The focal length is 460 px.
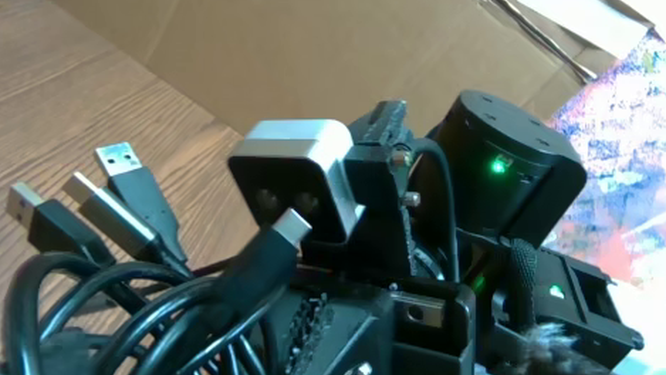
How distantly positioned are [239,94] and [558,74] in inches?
20.25

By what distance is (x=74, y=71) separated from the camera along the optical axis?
0.678 meters

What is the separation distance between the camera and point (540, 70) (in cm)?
71.4

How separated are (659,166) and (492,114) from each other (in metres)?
0.724

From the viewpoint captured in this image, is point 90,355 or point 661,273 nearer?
point 90,355

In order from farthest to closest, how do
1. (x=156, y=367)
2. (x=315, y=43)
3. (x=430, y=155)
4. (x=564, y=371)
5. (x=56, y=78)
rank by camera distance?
1. (x=315, y=43)
2. (x=56, y=78)
3. (x=430, y=155)
4. (x=156, y=367)
5. (x=564, y=371)

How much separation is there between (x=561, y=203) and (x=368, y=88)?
0.574 meters

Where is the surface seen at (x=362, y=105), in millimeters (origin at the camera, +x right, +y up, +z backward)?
(49, 137, -780)

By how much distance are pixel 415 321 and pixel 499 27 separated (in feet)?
2.078

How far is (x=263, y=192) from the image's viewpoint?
0.533 ft

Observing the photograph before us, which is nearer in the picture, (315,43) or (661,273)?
(315,43)

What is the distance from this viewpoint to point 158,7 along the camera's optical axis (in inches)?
29.59

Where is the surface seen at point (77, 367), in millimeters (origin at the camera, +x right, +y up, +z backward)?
(-50, -35, -87)

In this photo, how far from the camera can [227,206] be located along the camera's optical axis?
68.6 centimetres

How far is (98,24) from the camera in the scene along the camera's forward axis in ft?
2.560

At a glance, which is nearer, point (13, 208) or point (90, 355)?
point (90, 355)

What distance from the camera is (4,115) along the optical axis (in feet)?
1.784

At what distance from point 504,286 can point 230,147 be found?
25.30 inches

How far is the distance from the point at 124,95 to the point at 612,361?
2.331 feet

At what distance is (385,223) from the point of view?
161 millimetres

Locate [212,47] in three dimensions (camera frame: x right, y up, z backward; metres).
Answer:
(-0.204, 0.235, -0.771)

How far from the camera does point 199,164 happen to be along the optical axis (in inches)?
28.12

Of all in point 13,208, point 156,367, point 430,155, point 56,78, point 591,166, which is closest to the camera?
point 156,367
